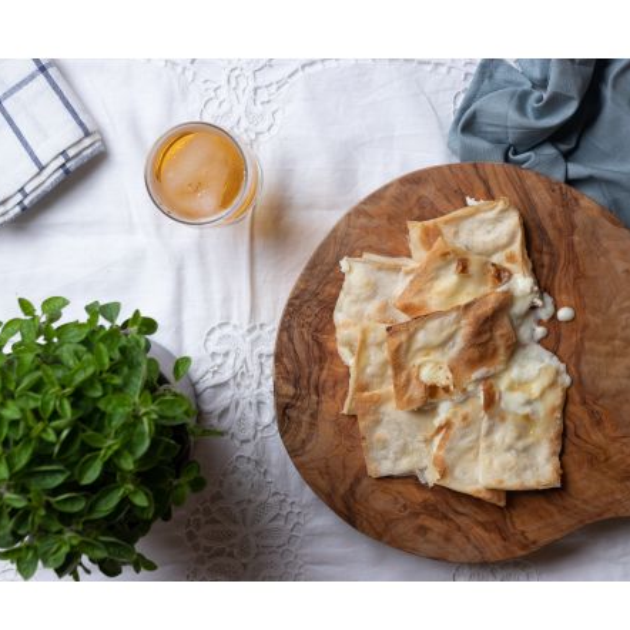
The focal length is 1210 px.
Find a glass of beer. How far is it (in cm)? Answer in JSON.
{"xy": [203, 176], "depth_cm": 84.1}
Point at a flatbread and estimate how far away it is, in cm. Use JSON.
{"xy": [525, 422], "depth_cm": 82.1}
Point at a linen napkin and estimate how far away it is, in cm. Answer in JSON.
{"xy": [609, 140], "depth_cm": 86.3}
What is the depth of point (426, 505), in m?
0.837
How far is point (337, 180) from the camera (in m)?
0.885
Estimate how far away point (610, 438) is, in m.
0.833
